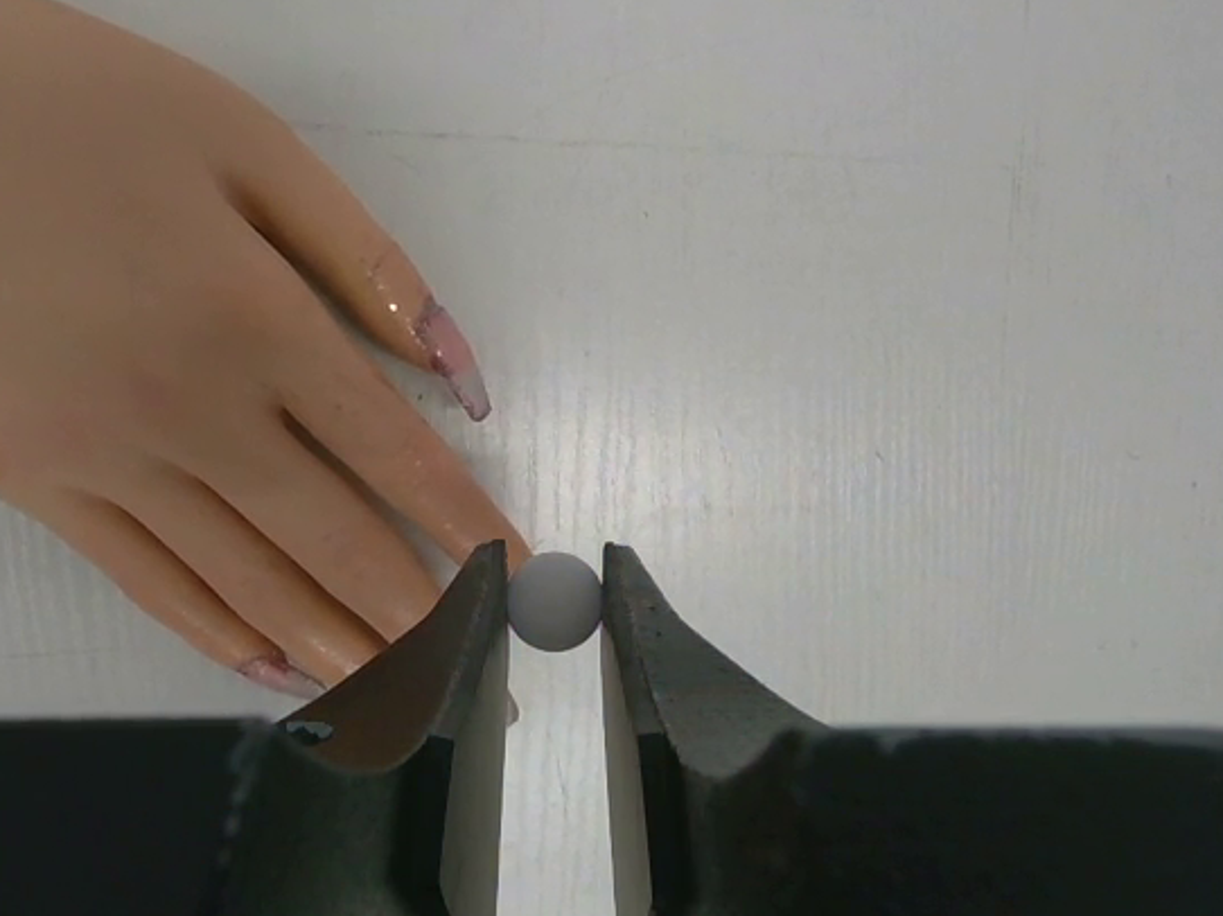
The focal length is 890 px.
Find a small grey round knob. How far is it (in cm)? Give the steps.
Pixel: (556, 601)
Edges: (555, 553), (555, 653)
Span in the image = 653 - 553 = 100 px
True span ≈ 1.5 cm
Depth = focal length · true span / span in the image = 890 · 1.5 / 100 = 13.3 cm
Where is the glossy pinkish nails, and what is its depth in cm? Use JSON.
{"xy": [452, 348], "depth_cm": 18.3}
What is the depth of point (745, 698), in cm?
8.5
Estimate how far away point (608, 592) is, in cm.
12.5
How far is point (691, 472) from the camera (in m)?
0.214
